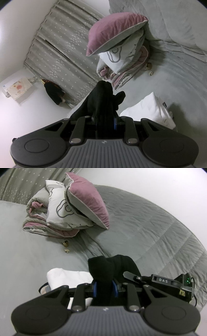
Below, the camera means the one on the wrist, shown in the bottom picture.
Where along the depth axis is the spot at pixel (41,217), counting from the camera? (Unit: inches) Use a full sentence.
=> The spot at pixel (41,217) has a depth from the camera of 21.0 inches.
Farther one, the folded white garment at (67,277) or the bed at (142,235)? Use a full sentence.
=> Between the folded white garment at (67,277) and the bed at (142,235), the object deeper in the scene is the bed.
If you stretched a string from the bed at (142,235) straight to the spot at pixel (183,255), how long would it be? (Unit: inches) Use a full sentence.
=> The real-world distance between the bed at (142,235) and the spot at pixel (183,255) is approximately 11.7 inches.
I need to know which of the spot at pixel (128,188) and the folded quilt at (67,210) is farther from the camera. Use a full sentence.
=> Of the two, the spot at pixel (128,188) and the folded quilt at (67,210), the farther is the spot at pixel (128,188).
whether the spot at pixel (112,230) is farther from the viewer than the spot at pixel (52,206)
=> Yes
